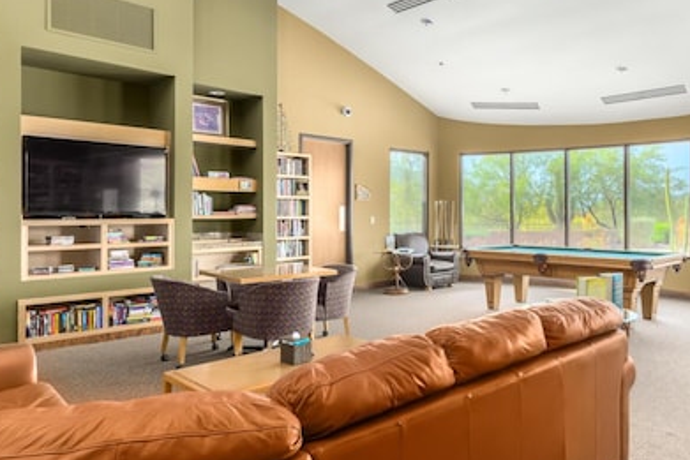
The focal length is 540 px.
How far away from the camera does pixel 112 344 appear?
17.9 ft

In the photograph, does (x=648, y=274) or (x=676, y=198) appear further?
(x=676, y=198)

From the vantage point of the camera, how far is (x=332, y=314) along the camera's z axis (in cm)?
497

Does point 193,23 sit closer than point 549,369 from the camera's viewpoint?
No

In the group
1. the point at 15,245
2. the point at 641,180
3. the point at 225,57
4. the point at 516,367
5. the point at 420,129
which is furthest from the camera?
the point at 420,129

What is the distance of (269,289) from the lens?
4129 mm

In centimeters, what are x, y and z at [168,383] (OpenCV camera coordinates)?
(-91, 81, 305)

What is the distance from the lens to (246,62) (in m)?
6.43

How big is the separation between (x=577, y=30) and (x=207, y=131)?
4.44 metres

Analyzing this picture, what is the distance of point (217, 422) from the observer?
1.19 m

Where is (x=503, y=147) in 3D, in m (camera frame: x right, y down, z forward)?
(2.77, -1.45, 8.99)

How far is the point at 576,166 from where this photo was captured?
27.3ft

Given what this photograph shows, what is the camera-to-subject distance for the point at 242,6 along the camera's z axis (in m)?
6.39

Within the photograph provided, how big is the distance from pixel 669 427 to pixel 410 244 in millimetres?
5813

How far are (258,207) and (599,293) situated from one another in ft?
13.3

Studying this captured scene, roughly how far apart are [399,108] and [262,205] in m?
3.37

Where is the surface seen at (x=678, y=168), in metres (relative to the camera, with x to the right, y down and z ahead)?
(4.86, -0.90, 7.17)

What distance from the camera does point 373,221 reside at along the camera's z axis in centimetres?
861

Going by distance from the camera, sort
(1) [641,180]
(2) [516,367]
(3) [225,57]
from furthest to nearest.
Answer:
(1) [641,180], (3) [225,57], (2) [516,367]

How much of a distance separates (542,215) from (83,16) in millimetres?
6933

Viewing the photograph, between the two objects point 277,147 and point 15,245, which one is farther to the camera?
point 277,147

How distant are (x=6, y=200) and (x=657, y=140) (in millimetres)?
7859

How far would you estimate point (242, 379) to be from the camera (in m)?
2.83
